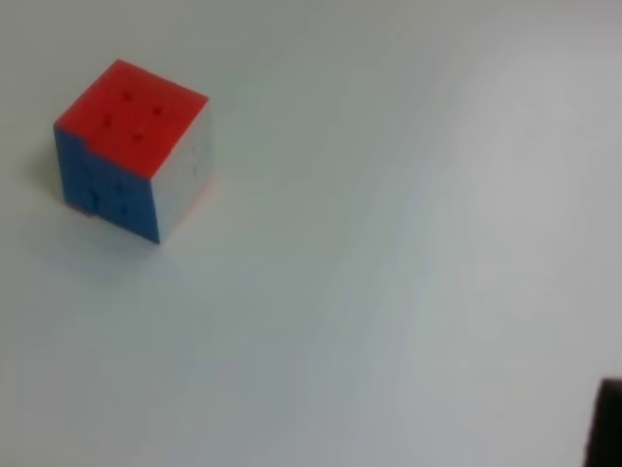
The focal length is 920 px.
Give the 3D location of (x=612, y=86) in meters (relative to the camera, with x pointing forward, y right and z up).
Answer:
(0.521, 0.163, 0.079)

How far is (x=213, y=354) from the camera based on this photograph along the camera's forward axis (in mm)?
411

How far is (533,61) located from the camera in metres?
0.530

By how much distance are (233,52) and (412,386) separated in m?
0.222

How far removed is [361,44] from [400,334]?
188mm

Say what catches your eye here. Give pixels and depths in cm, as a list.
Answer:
- square-tiled puzzle cube (132,148): 40.8 cm

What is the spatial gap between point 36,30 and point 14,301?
0.180m

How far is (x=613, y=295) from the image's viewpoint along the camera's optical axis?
44.1 centimetres

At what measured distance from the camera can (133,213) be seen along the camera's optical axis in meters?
0.432

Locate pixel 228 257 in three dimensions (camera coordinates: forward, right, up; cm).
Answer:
(44.2, -3.9, -1.2)

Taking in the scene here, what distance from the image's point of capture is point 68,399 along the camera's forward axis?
39.4 cm

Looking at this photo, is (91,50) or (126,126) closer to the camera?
(126,126)

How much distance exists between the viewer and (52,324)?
16.35 inches

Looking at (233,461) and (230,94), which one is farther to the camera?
(230,94)

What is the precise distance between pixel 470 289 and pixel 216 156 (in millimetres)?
145

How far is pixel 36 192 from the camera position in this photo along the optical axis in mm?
458

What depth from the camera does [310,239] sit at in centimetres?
45.0
